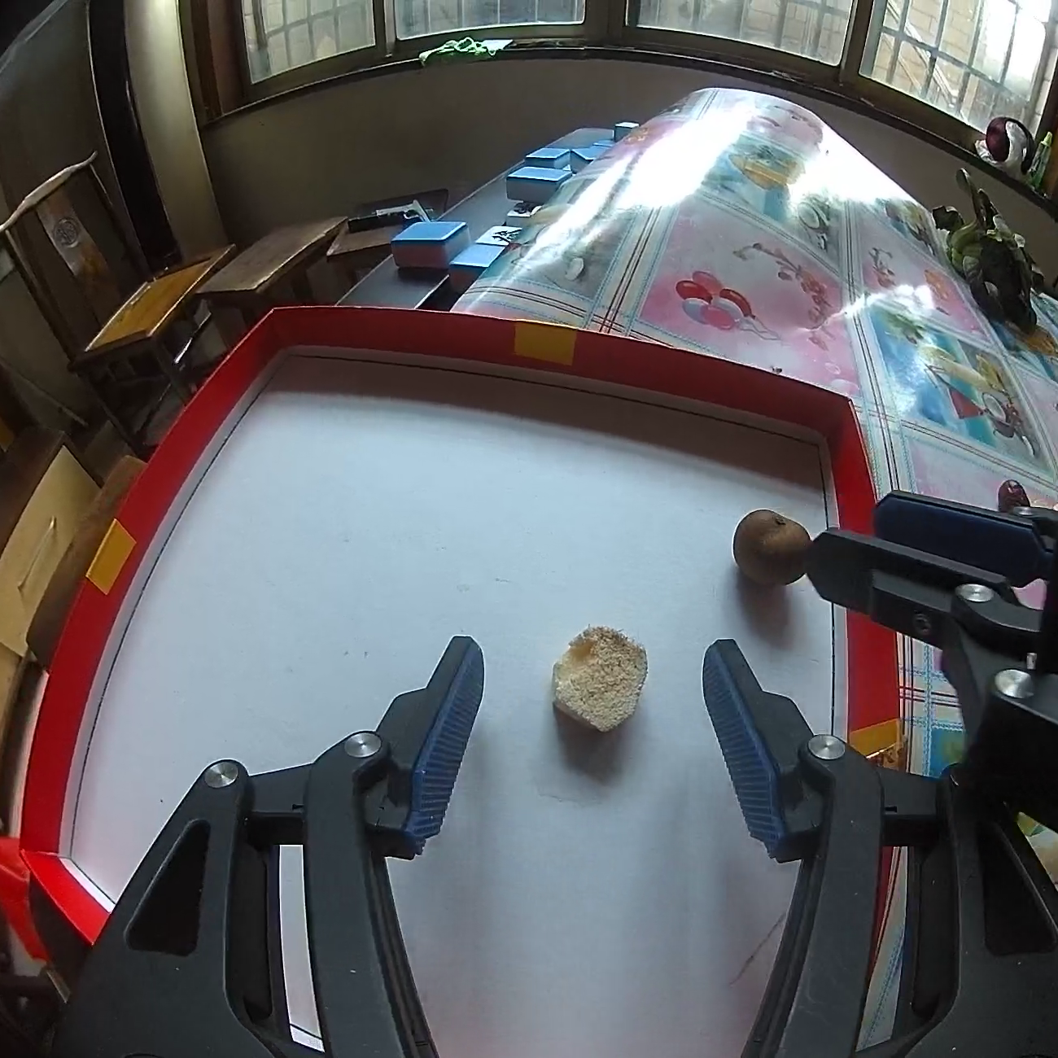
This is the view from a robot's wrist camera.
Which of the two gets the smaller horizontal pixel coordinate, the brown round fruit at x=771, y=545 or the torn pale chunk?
The torn pale chunk

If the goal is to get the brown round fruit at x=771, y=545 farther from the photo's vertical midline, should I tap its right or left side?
Left

